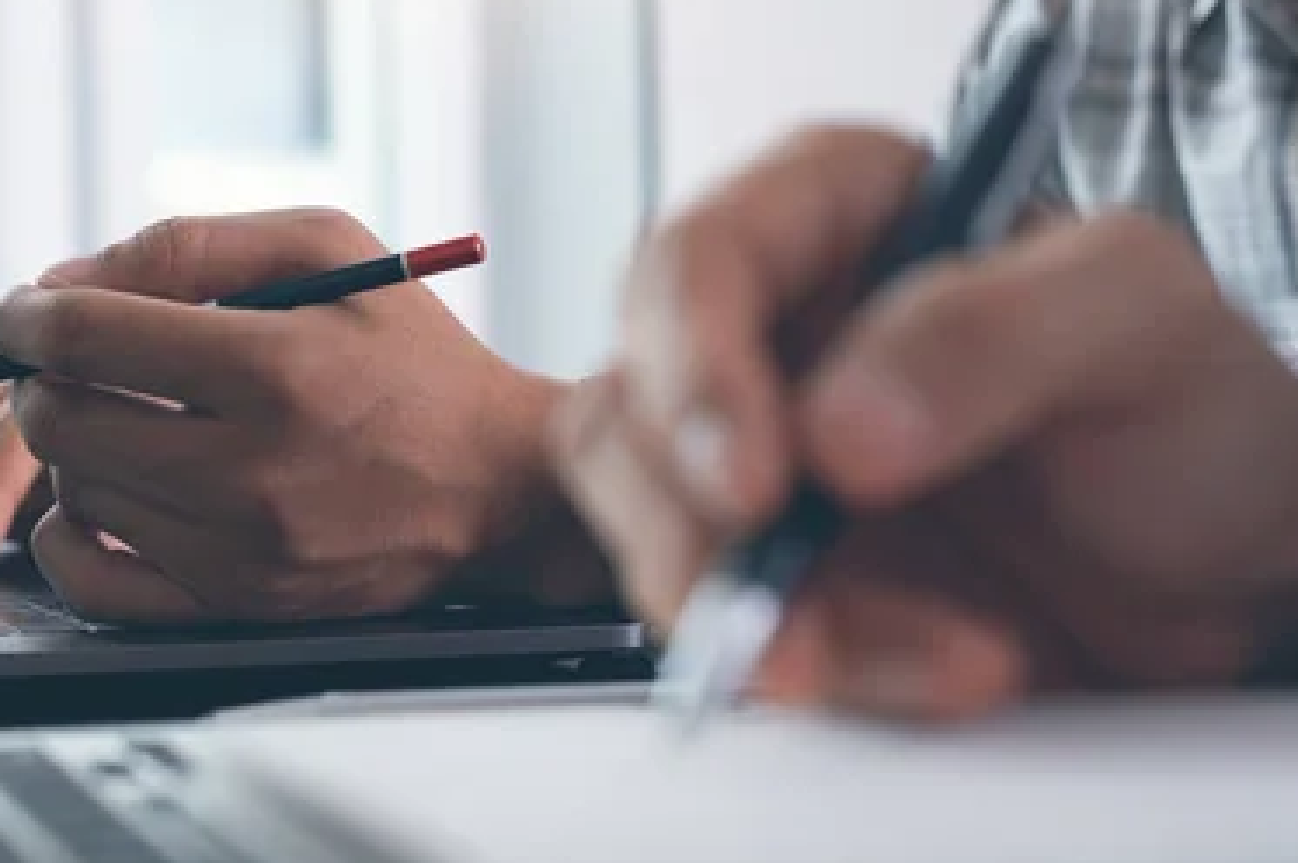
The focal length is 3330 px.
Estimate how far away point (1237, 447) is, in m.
0.564
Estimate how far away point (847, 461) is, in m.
0.505
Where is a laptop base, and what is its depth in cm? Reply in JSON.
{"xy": [81, 701], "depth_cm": 72.2}
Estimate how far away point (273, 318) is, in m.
0.795
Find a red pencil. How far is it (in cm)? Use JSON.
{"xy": [248, 301], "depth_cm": 82.0}
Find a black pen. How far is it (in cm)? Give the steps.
Location: (816, 516)
Edges: (690, 725), (1045, 43)
Span in the image = √((1045 − 690)² + (725 − 43)²) = 769 px
Physical span ≈ 12.4 cm
Depth = focal length × physical span / span in the image = 3330 × 12.4 / 769 = 53.7 cm
